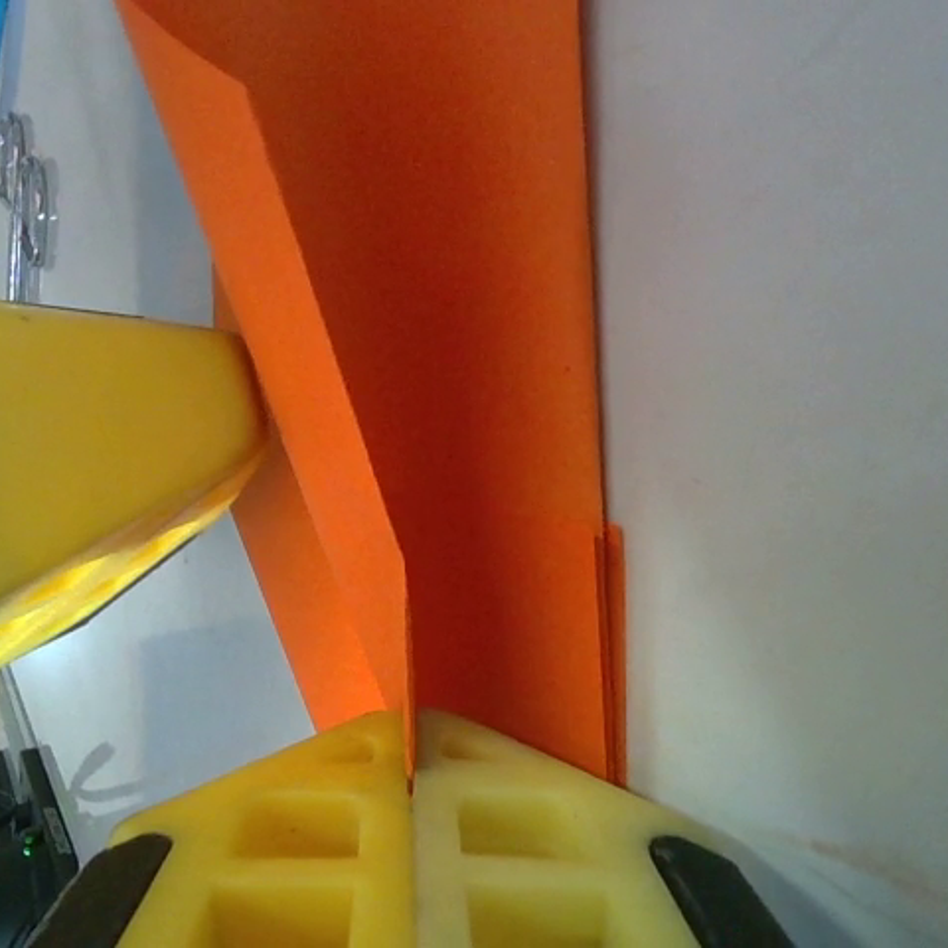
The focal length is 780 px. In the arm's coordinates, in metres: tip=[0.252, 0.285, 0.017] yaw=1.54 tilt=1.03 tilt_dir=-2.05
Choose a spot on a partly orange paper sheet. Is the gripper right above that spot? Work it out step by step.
Partly orange paper sheet: at (380, 157)
Going straight down, the gripper lands at: (473, 733)
Gap right in the image: about 0.005 m (measured parallel to the ground, though from here the point appears left of the landing spot)
Gap up in the image: about 0.067 m
Image right, in the arm's axes = (cos(yaw), sin(yaw)) = (cos(1.54), sin(1.54)) = (0.031, 1.000)
Image up, in the arm's axes = (-sin(yaw), cos(yaw)) = (-1.000, 0.031)
Move = gap right * image right + gap up * image up = 0.005 * (0.031, 1.000) + 0.067 * (-1.000, 0.031) = (-0.067, 0.007) m
New position = tip + move = (0.252, 0.285) + (-0.067, 0.007) = (0.185, 0.292) m
Length of the move = sqrt((-0.067)^2 + 0.007^2) = 0.067 m
Lined up (within 0.02 m)? 0.067 >= 0.02, so no
